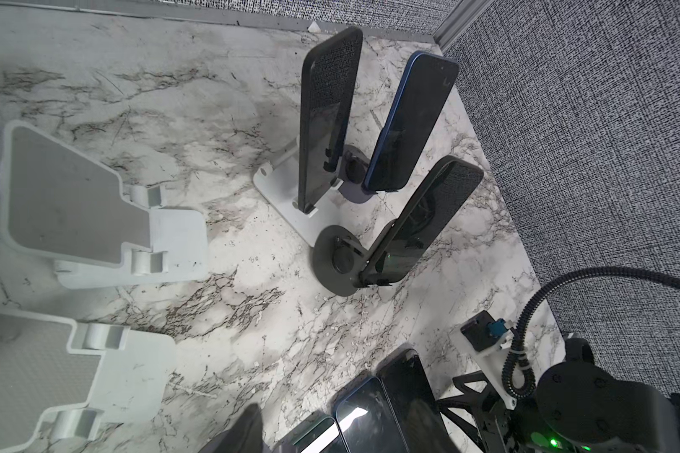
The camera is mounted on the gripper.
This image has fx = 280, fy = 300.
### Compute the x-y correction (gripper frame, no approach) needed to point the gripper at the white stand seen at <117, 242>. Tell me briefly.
Shift 14.4cm to the left and 1.2cm up.

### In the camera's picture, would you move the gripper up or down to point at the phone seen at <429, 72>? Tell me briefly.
Shift up.

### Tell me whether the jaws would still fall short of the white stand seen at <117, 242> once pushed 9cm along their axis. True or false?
True

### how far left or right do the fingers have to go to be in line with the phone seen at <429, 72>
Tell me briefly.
That's 10.1cm to the right.

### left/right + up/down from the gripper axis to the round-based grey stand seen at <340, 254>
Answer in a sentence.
It's 1.2cm to the right and 6.8cm down in the gripper's frame.

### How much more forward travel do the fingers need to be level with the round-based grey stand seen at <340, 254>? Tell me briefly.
Around 25.9cm to go.

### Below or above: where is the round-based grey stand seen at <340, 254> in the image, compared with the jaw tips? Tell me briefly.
The round-based grey stand seen at <340, 254> appears above the jaw tips in the image.

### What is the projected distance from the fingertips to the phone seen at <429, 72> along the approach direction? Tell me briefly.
Something like 27.0cm.

